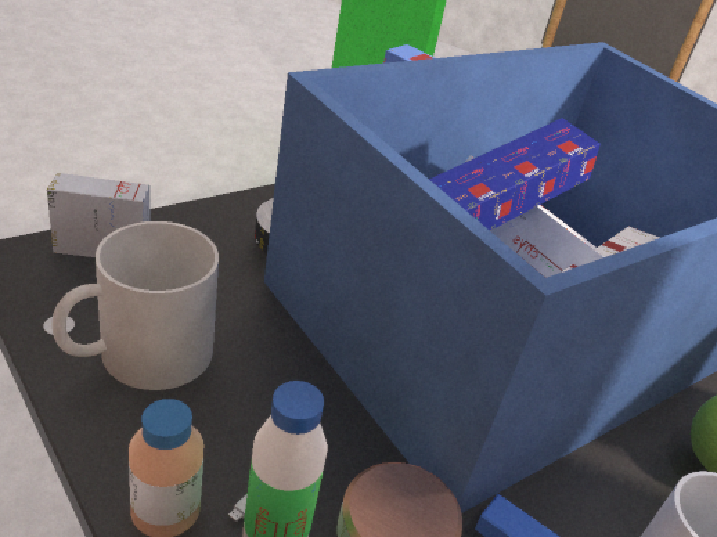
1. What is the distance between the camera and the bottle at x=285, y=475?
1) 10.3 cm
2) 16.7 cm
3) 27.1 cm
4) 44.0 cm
4
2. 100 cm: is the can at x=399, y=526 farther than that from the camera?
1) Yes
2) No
2
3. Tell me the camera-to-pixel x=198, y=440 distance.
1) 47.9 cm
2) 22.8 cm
1
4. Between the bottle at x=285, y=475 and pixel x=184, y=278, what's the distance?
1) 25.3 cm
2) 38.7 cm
1
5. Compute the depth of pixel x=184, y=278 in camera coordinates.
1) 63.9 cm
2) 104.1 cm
1
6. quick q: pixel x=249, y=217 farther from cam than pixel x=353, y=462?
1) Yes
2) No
1
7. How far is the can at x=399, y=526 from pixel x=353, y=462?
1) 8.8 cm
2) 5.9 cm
1
